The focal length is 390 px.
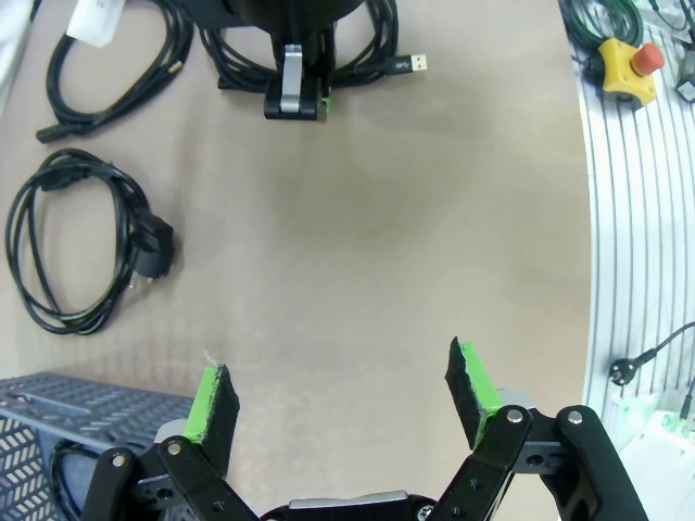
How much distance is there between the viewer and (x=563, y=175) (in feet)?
0.94

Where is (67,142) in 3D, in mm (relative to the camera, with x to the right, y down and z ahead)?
(-263, -116, 292)

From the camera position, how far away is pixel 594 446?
7.6cm

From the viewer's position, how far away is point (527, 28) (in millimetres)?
290

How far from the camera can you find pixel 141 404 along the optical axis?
24.9cm

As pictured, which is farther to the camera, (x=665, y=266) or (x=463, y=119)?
(x=665, y=266)

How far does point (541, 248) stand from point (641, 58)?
0.34 m

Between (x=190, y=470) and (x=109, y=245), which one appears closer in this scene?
(x=190, y=470)

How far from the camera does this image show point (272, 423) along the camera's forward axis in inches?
11.16

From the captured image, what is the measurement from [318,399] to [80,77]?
1.232ft

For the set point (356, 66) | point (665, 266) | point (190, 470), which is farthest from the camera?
point (665, 266)

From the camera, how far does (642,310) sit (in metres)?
0.42

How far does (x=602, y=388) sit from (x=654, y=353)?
84mm

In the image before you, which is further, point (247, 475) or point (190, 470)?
point (247, 475)

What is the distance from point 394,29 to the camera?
27.7 centimetres

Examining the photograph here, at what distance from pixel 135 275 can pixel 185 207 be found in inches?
2.70

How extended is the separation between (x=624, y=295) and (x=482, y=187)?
304 millimetres

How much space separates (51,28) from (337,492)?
563mm

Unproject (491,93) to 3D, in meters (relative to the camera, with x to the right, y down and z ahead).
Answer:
(0.118, -0.142, 0.288)

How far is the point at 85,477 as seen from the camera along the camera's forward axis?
0.925ft

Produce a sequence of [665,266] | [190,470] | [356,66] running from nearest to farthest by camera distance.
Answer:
[190,470]
[356,66]
[665,266]

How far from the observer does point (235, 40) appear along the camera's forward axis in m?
0.29

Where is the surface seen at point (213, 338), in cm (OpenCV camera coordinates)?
(-10.2, 5.5, 28.6)
